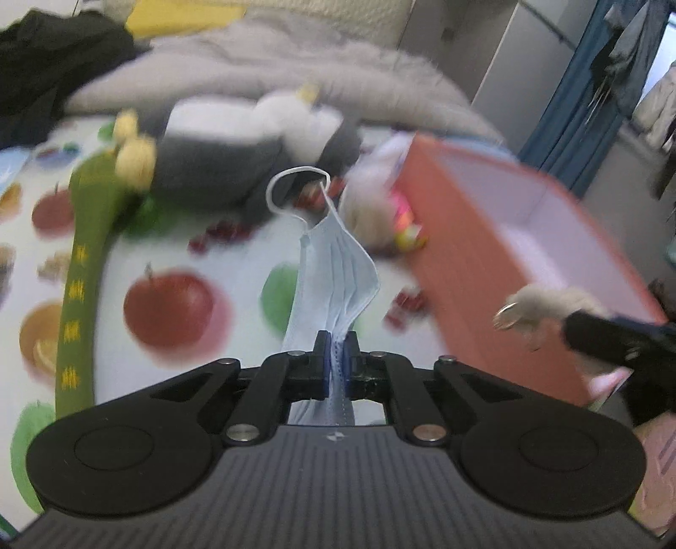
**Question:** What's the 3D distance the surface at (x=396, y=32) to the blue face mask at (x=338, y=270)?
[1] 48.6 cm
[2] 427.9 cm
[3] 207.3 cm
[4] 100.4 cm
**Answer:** [3]

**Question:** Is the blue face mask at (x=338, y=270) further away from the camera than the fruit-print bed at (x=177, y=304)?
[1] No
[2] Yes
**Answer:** [1]

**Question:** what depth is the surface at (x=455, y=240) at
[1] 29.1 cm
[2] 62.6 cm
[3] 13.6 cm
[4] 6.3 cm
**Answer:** [1]

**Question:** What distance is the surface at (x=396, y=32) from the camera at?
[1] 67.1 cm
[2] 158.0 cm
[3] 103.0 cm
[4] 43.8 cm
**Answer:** [2]

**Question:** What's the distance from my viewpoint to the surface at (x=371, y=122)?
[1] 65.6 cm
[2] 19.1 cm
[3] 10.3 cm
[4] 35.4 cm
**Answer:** [1]

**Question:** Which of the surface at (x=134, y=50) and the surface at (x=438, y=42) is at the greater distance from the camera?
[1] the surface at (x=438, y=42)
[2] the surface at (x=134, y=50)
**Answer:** [1]

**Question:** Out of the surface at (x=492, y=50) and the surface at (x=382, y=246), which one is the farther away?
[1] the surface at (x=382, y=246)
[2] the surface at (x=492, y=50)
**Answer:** [2]

